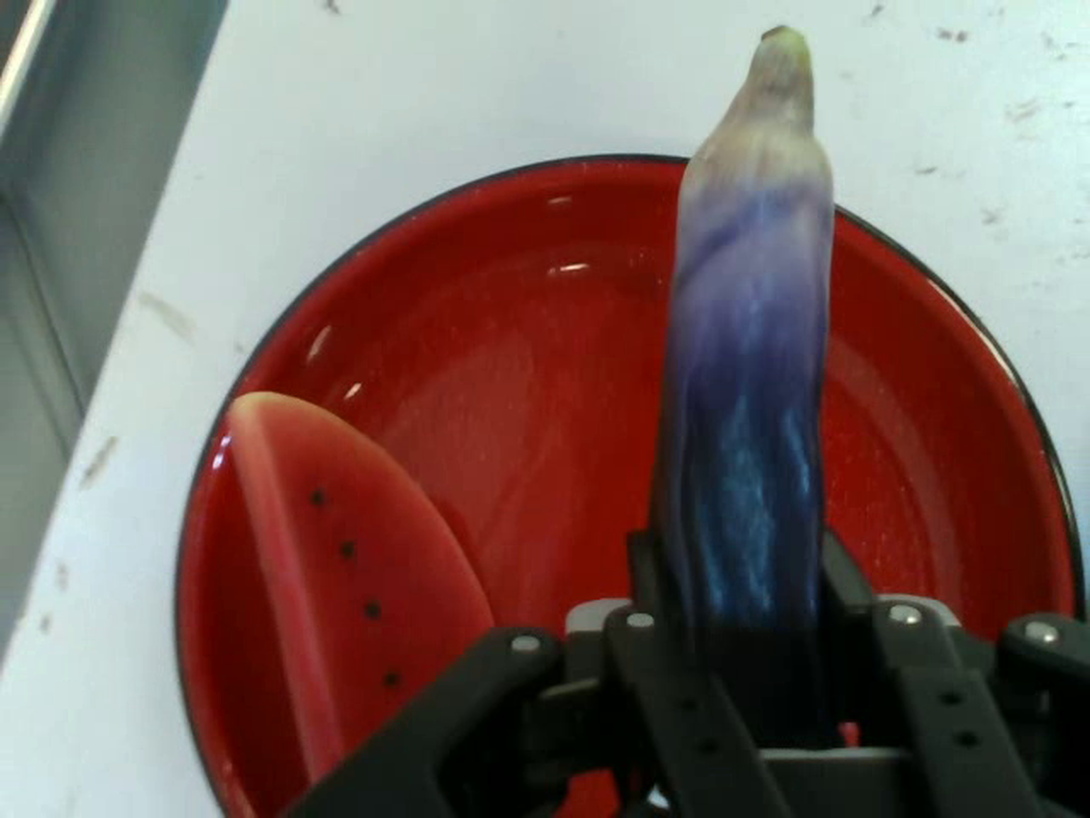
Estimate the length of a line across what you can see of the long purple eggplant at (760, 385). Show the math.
True span ≈ 2.4 cm
Opposite edges: (664, 386), (822, 385)
Span in pixels = √((822 − 664)² + (386 − 385)²) = 158 px
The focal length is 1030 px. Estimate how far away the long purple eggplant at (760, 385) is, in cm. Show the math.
Distance = focal length × true span ÷ span in pixels = 1030 × 2.4 ÷ 158 = 15.6 cm
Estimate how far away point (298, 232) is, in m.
0.36
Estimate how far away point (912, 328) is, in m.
0.29
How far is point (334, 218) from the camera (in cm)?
36.4
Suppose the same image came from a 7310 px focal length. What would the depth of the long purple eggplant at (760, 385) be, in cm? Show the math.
Distance = focal length × true span ÷ span in pixels = 7310 × 2.4 ÷ 158 = 111.0 cm
